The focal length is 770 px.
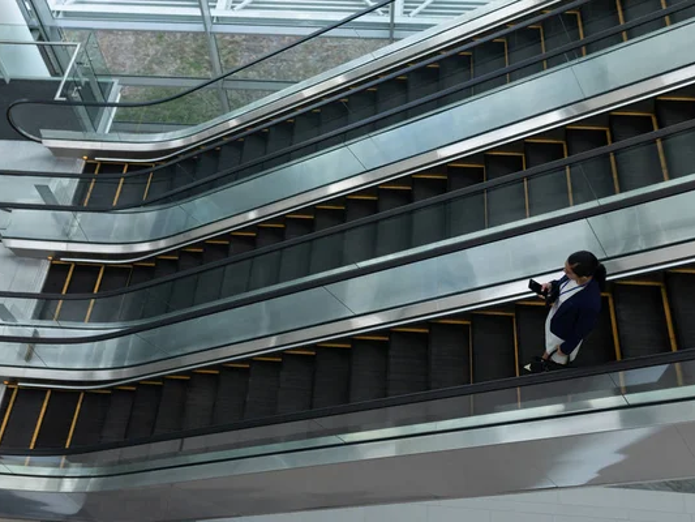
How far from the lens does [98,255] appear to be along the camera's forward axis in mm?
9537

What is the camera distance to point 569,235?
5177 millimetres

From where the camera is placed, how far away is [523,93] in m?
6.73

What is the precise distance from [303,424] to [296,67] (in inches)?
271

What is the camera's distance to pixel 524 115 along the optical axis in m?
6.69

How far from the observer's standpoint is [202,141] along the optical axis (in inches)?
400

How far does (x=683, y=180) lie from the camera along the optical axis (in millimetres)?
4845

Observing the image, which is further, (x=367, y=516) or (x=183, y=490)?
(x=367, y=516)

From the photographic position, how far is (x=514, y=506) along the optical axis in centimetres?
839

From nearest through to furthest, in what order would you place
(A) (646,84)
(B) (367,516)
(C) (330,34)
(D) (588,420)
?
(D) (588,420) < (A) (646,84) < (B) (367,516) < (C) (330,34)

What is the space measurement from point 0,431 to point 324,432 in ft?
14.4

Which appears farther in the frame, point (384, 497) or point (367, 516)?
point (367, 516)

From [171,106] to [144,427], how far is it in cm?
509

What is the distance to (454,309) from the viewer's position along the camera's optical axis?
5.89 metres

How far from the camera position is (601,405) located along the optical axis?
184 inches

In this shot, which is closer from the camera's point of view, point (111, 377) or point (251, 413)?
point (251, 413)

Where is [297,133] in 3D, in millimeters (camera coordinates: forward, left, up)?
(8887, 569, 1459)

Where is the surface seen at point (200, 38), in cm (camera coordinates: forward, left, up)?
(1194, 227, 343)

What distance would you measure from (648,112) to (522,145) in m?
1.16

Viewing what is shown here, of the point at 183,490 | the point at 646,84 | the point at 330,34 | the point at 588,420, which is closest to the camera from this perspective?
the point at 588,420

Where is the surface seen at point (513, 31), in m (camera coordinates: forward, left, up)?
(7.26, -1.55, 2.14)

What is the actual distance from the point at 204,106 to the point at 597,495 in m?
7.47

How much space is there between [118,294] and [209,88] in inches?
183
